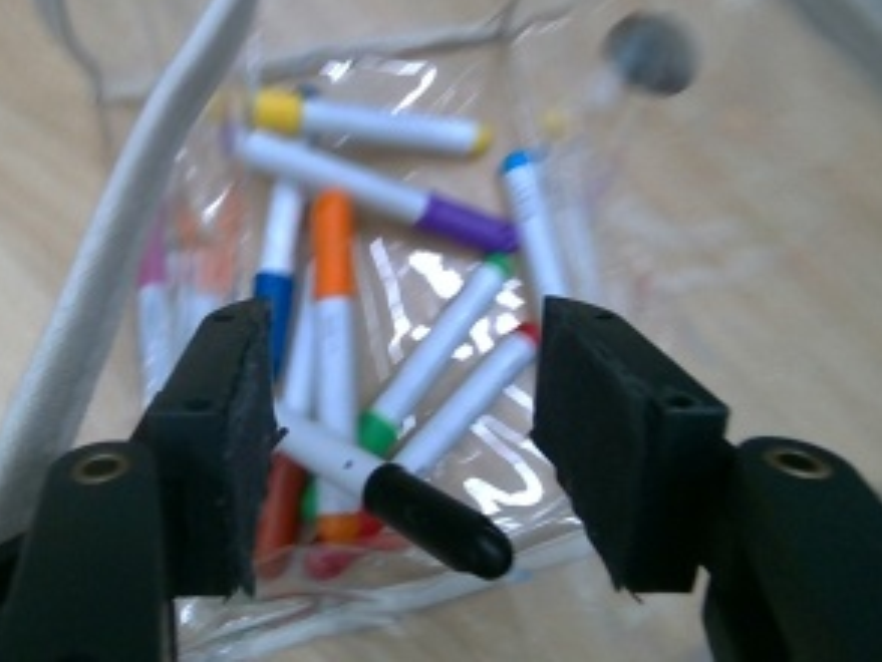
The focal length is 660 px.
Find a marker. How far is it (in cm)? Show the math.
Pixel: (278, 157)
Edge pixels: (240, 142), (517, 243)
Apparent span = √((517 − 240)² + (243 − 142)²) = 295 px
Actual span ≈ 12.5 cm
Depth = focal length × actual span / apparent span = 660 × 12.5 / 295 = 28.0 cm
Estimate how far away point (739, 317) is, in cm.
30.1
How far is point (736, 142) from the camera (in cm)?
32.6
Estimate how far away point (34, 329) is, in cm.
26.7
